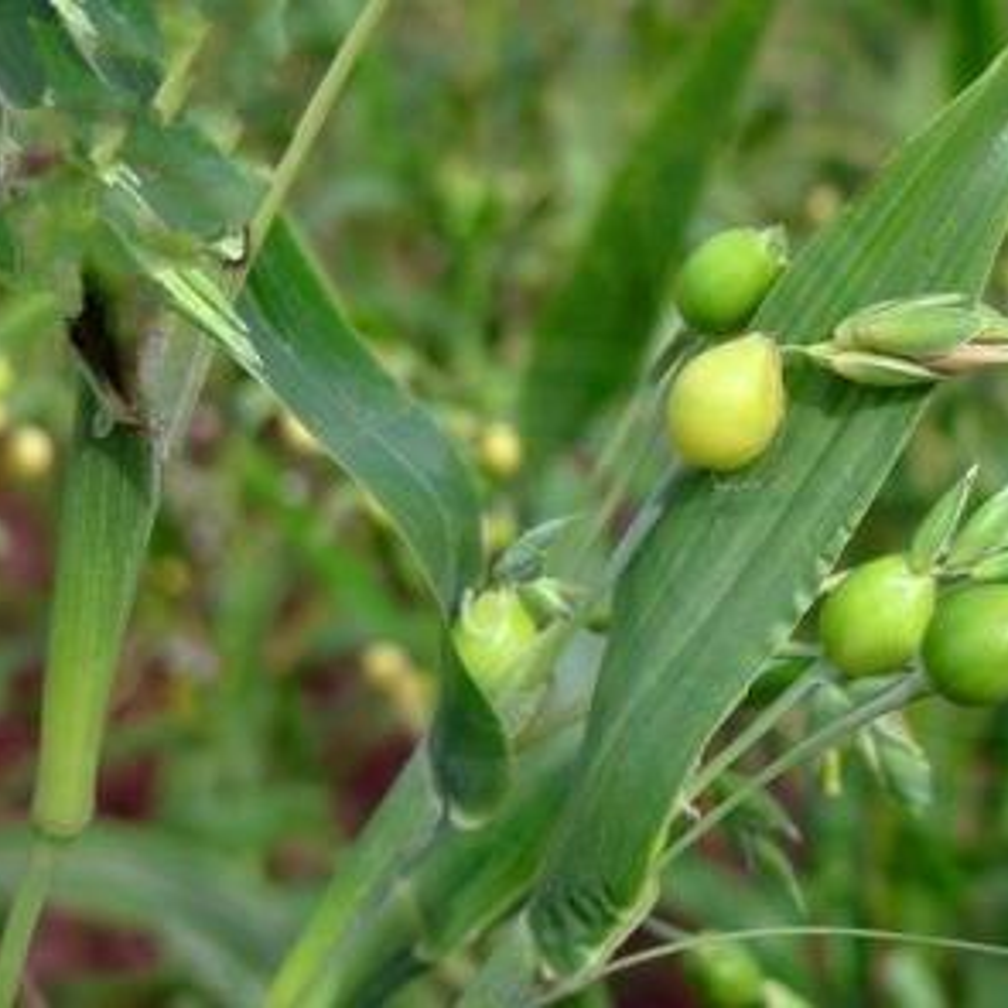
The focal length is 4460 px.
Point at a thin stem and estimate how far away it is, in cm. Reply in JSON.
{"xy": [804, 753], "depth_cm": 31.2}
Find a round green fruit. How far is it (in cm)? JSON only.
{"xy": [726, 404], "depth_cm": 30.6}
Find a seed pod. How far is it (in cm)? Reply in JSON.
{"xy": [937, 329], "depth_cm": 30.5}
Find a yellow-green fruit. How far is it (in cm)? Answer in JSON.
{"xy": [989, 640], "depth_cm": 30.0}
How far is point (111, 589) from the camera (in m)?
0.32
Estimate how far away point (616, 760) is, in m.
0.32
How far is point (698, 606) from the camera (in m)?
0.32
